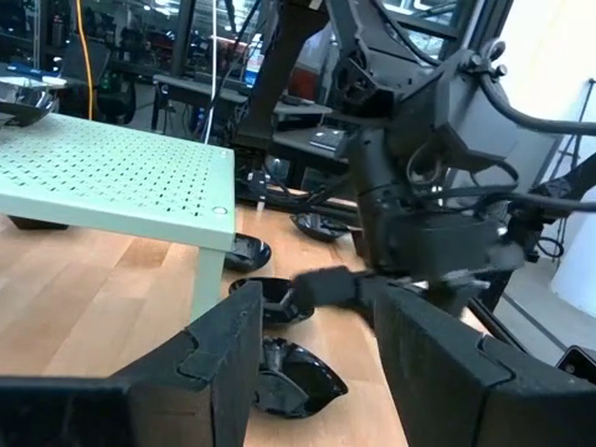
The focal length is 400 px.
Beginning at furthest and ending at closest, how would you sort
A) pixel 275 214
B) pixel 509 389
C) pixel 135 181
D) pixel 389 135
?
1. pixel 275 214
2. pixel 389 135
3. pixel 135 181
4. pixel 509 389

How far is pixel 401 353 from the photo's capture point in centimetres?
8.6

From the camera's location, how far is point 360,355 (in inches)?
15.65

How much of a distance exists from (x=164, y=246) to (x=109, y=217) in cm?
30.4

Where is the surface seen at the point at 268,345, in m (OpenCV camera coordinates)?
(-0.022, 0.091, 0.298)

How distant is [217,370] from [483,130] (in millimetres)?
260

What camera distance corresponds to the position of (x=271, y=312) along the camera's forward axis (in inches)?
14.06

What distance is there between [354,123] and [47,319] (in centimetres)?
30.7

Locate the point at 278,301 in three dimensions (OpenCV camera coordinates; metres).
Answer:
(-0.019, 0.072, 0.373)

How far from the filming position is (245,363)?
0.080 metres

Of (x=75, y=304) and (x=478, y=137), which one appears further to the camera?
(x=75, y=304)

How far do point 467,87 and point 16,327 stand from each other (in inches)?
15.03

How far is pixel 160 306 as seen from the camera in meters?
0.386

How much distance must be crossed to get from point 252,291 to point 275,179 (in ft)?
2.430

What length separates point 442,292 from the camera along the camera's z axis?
1.049 feet

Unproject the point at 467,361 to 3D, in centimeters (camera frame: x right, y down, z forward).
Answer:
(2.7, 2.2, 6.5)

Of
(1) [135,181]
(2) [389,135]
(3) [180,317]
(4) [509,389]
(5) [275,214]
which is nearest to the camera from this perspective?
(4) [509,389]

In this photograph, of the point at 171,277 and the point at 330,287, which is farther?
the point at 171,277

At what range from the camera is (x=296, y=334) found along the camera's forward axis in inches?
15.74

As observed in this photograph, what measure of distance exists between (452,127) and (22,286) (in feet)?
1.279

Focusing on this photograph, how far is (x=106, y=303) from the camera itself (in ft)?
1.212

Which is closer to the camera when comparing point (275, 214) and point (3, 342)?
point (3, 342)

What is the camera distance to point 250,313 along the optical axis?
0.084 metres
